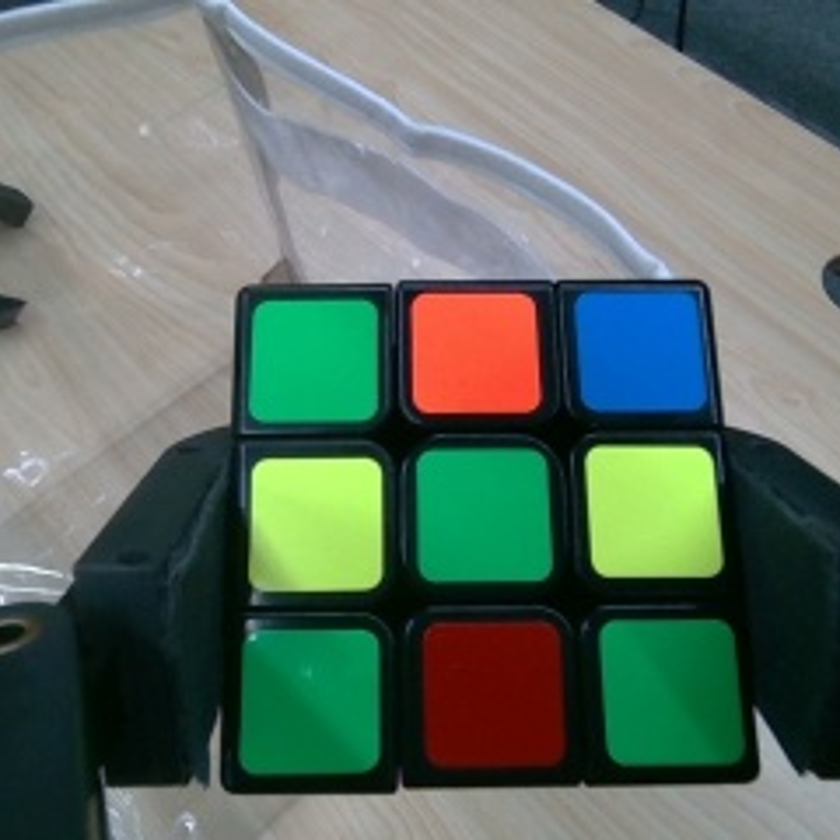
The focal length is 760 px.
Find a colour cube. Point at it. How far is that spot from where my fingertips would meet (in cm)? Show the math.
Where the fingertips would meet: at (461, 463), depth ≈ 11.2 cm
Colour cube: at (488, 624), depth ≈ 8.3 cm
Ahead = object depth - fingertip depth = 8.3 - 11.2 = -2.9 cm
Right of the fingertips ≈ 0.1 cm
Down from the fingertips ≈ 1.6 cm
Total distance = √(ahead² + right² + down²) = √((-2.9)² + 0.1² + 1.6²) = 3.3 cm
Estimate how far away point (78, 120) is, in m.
0.508
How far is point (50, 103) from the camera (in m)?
0.516
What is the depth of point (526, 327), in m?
0.093
